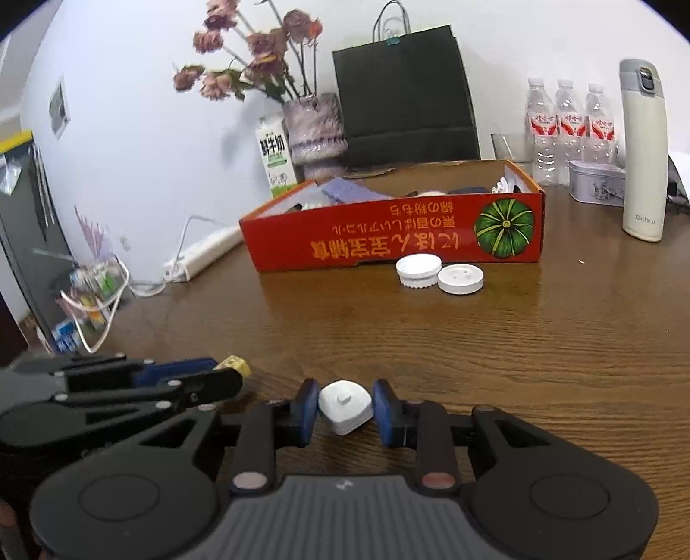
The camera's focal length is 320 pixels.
Where in the image can you see the red cardboard box? Answer: (389,246)
